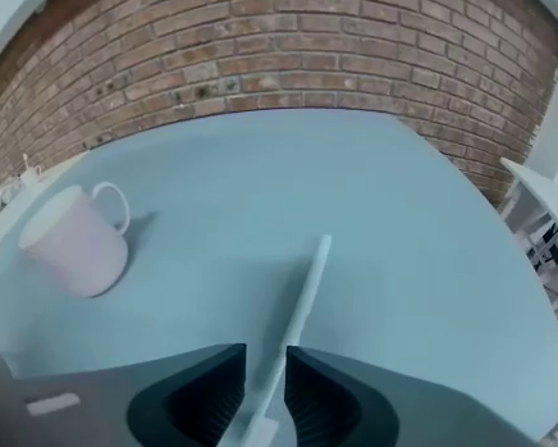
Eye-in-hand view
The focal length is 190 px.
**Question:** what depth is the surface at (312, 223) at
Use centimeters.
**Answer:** 20.0 centimeters

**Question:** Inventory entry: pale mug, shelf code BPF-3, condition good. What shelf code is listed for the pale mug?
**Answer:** The shelf code listed for the pale mug is BPF-3.

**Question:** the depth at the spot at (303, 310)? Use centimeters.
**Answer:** 13.3 centimeters

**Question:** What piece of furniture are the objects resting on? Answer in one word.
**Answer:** Table

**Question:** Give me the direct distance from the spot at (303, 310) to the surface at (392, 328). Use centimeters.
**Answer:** 6.8 centimeters

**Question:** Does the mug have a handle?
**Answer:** Yes, the mug has a handle on its side.

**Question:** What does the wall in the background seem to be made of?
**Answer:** The wall seems to be made of bricks.

